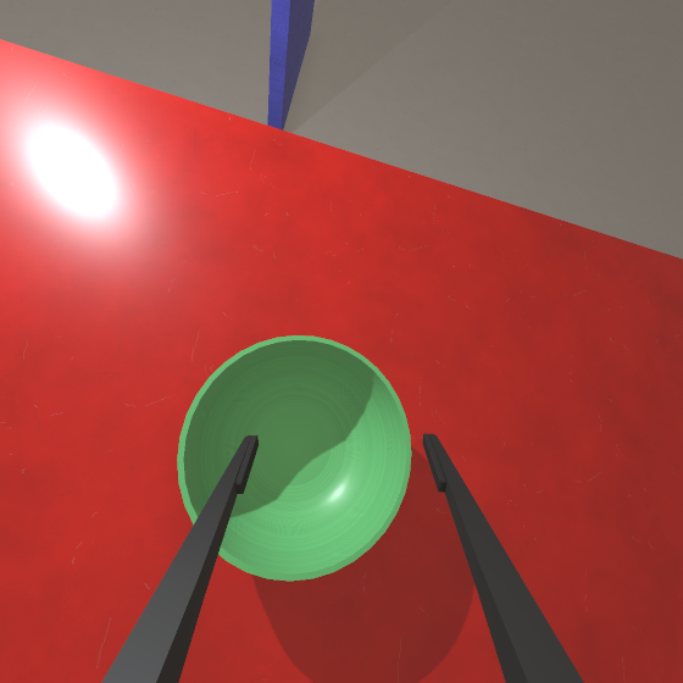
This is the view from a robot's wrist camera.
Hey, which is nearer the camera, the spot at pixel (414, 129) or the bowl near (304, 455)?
I'd say the bowl near (304, 455).
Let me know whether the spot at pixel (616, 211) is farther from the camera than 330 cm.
Nope.
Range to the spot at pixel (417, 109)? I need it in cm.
It's roughly 139.8 cm from the lens.
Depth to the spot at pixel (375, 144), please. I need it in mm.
Estimated at 1289 mm.
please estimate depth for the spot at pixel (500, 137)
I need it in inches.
It's roughly 57.7 in from the lens.
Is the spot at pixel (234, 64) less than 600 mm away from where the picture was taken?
Nope.
